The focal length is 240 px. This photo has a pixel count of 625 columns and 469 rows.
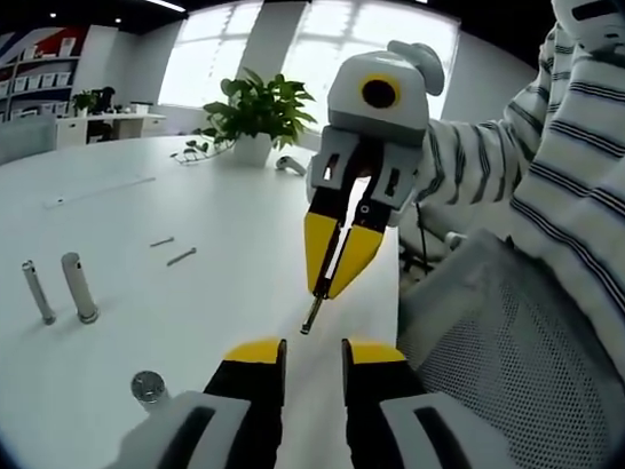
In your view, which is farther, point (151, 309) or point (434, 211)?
point (434, 211)

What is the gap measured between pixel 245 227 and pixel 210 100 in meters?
3.302

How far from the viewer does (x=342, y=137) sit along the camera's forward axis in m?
0.177

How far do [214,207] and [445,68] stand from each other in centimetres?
265.9

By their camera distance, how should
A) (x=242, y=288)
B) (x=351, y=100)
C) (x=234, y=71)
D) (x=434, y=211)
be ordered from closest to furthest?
1. (x=351, y=100)
2. (x=242, y=288)
3. (x=434, y=211)
4. (x=234, y=71)

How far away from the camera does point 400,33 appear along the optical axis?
1.776 metres

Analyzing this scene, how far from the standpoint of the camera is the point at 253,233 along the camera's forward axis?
38.8 cm

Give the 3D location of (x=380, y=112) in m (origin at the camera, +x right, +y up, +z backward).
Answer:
(0.047, 0.084, -0.148)

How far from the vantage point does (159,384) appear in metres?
0.084

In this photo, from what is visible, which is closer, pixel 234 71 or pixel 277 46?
pixel 277 46

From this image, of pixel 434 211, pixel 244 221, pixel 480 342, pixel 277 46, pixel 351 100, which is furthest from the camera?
pixel 277 46

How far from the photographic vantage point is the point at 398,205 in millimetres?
150

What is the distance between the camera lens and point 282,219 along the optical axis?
1.573ft

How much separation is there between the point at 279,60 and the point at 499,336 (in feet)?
9.818

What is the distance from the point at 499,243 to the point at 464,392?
182 millimetres

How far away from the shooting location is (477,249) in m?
0.264

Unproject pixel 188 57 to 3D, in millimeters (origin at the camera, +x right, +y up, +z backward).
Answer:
(-1924, 2755, -2652)

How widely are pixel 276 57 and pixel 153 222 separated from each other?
279.0 cm

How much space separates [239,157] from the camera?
813mm

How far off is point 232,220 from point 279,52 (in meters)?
2.755

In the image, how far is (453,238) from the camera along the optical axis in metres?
1.398

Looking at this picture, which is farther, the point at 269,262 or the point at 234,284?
the point at 269,262

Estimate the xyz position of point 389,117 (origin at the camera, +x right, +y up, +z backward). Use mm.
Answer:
(54, 81, -148)
